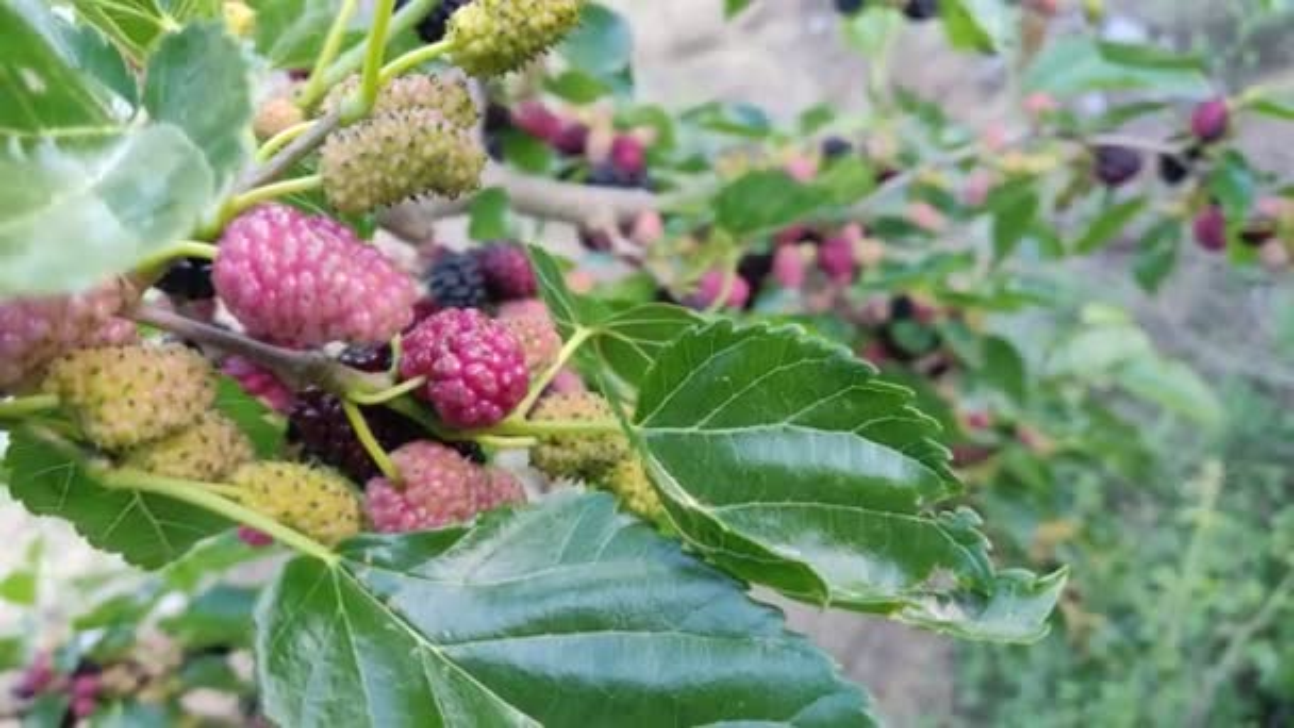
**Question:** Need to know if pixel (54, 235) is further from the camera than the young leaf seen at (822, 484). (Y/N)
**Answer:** N

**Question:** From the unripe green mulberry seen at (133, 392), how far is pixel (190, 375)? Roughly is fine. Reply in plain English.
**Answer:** The segment joining the unripe green mulberry seen at (133, 392) and pixel (190, 375) has a length of 1 cm.

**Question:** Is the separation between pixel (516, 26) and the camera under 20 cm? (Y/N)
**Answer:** N

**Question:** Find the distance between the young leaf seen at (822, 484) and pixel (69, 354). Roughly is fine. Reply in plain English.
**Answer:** Taking depth into account, the young leaf seen at (822, 484) and pixel (69, 354) are 9 cm apart.

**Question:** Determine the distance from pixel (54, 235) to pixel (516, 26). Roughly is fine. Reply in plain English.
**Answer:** The distance of pixel (54, 235) from pixel (516, 26) is about 7 cm.

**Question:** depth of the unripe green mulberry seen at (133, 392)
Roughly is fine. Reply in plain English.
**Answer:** From the lens, the unripe green mulberry seen at (133, 392) is about 24 cm away.

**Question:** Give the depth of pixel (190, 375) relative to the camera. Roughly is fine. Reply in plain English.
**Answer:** Measured from the camera, pixel (190, 375) is 25 cm away.

